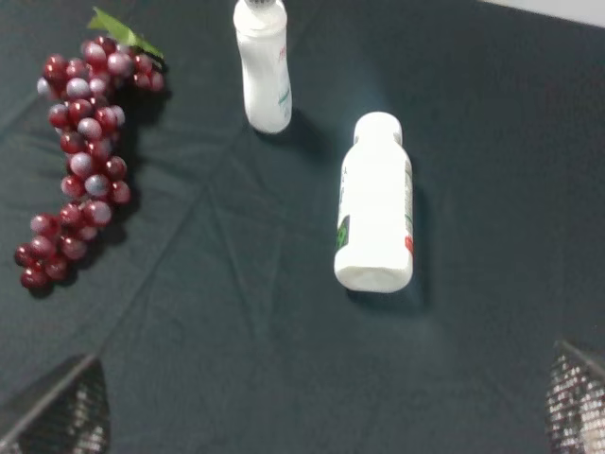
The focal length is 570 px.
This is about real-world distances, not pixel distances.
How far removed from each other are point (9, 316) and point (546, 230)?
420mm

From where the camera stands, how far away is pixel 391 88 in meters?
0.562

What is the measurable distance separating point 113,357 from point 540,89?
451mm

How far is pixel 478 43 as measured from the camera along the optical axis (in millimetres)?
597

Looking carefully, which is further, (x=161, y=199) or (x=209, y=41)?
(x=209, y=41)

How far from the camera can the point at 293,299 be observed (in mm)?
435

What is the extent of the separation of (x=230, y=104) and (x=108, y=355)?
25.8 cm

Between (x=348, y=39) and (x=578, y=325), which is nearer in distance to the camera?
(x=578, y=325)

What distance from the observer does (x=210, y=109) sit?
0.546 meters

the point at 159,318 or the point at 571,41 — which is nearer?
the point at 159,318

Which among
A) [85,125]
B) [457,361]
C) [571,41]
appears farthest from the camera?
[571,41]

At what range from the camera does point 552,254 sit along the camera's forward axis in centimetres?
45.6

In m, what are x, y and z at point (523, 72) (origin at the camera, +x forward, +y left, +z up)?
(0.573, -0.216, 0.154)

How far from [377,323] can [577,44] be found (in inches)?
15.09

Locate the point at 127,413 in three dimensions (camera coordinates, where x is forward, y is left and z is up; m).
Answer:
(0.389, 0.119, -0.124)

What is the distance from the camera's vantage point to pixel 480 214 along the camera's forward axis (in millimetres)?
478

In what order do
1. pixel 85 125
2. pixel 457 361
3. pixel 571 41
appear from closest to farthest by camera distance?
1. pixel 457 361
2. pixel 85 125
3. pixel 571 41

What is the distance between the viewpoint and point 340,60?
584mm

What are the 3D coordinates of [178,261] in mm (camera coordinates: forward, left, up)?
(454, 99, -26)

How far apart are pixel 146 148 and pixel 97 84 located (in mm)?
66

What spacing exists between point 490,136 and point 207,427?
34.7 centimetres

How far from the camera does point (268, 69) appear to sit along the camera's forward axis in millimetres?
459

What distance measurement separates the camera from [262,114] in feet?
1.655
